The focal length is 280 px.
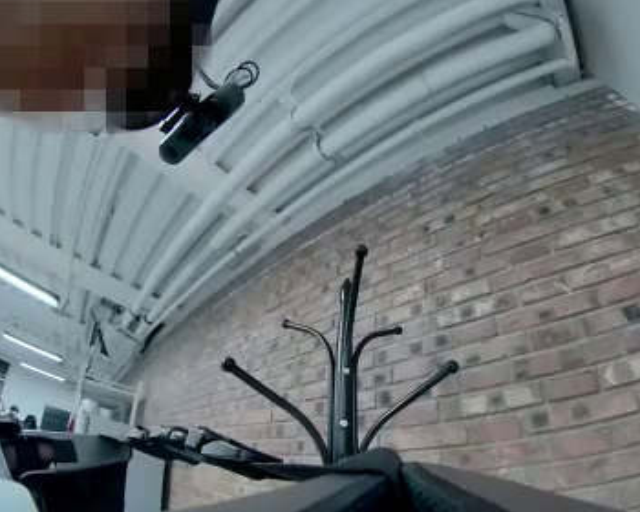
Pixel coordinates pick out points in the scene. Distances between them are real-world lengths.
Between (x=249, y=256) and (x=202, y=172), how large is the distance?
58.9 cm

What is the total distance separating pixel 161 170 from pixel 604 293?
204.3 centimetres

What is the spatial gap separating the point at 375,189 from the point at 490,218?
0.644m

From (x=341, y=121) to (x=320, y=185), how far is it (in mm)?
360

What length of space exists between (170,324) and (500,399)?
312.9 cm

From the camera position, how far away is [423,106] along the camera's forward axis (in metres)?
1.022

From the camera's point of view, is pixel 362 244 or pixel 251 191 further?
pixel 251 191

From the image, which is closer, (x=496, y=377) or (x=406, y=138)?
(x=496, y=377)

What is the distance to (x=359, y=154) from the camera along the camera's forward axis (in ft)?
4.041

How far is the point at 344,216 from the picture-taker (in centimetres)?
134.7

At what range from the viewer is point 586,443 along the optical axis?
268 millimetres

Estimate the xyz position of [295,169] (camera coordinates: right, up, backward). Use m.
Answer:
(-0.117, 0.390, -1.290)

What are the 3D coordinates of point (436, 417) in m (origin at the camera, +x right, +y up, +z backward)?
(0.256, -0.369, -0.518)

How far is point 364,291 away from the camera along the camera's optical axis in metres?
0.940

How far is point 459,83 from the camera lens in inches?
35.98

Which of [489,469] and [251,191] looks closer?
[489,469]

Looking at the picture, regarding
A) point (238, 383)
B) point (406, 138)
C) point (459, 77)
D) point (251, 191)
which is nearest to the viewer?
point (459, 77)

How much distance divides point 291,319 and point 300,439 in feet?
1.684

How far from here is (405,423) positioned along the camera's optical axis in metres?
0.566

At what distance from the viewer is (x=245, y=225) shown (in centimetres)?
157.3

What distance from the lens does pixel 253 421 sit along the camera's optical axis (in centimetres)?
100.6

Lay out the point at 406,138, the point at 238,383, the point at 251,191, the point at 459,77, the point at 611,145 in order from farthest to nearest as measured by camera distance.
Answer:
the point at 251,191 > the point at 238,383 > the point at 406,138 > the point at 459,77 > the point at 611,145

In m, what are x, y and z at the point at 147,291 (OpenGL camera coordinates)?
(-1.402, -0.227, -2.174)
